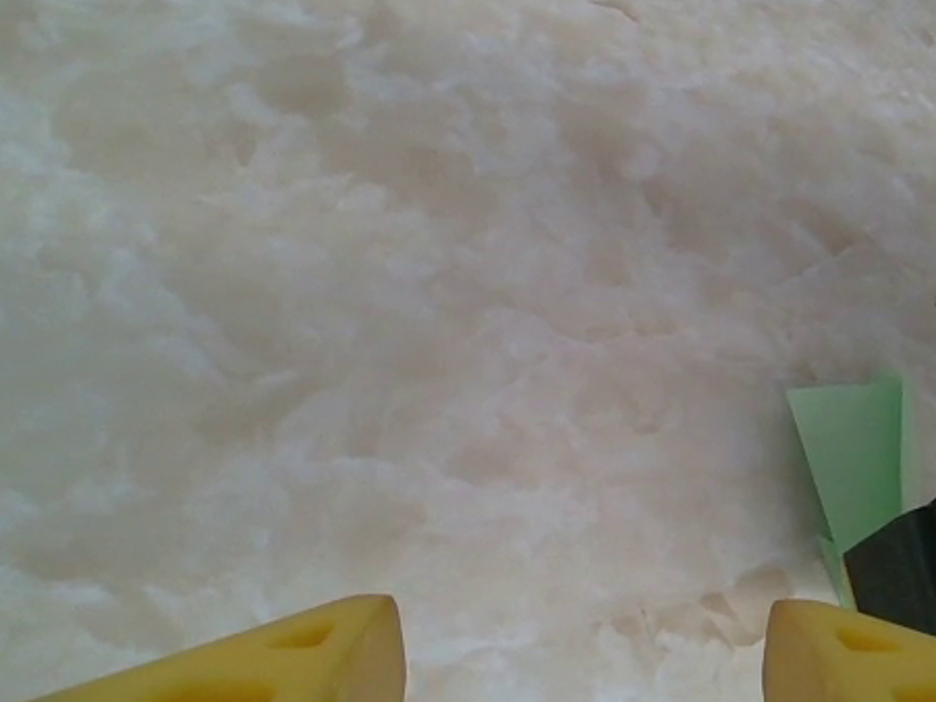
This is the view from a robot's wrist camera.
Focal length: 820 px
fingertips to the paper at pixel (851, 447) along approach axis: 22.5cm.
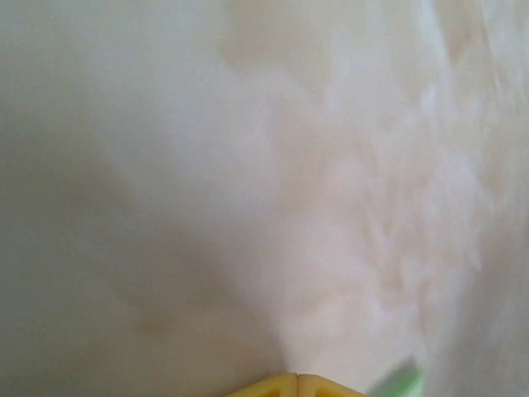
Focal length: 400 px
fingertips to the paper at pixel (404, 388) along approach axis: 3.7cm.
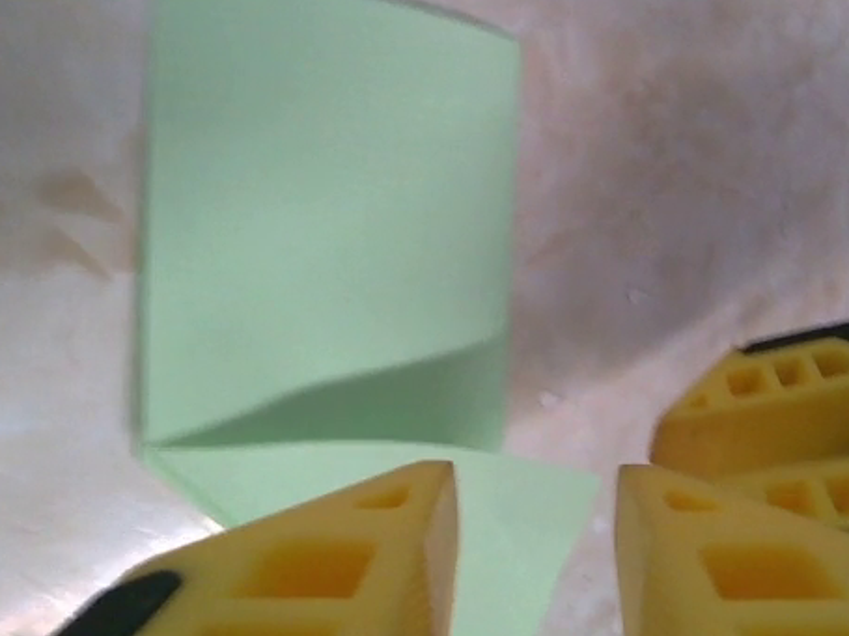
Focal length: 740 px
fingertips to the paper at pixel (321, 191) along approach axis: 8.5cm.
